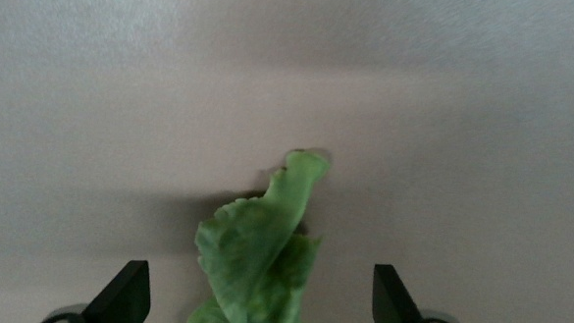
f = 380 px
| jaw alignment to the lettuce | 0.1 inches left / 0.4 inches up. |
